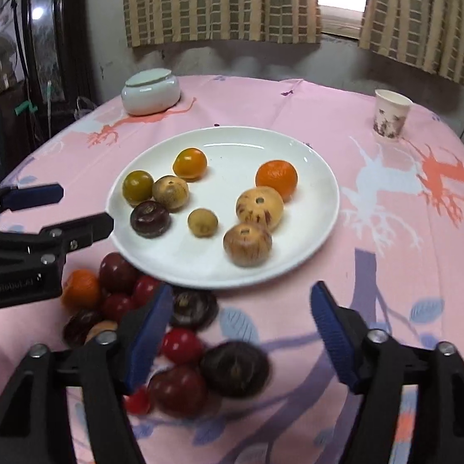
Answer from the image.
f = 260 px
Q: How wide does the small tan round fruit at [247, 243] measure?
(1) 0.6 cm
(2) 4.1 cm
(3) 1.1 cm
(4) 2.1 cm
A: 2
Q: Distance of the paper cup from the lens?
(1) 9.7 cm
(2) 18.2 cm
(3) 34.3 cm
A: 3
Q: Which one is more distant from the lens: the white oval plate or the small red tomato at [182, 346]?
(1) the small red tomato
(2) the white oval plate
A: 2
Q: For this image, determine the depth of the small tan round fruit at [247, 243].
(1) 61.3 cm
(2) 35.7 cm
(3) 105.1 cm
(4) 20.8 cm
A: 4
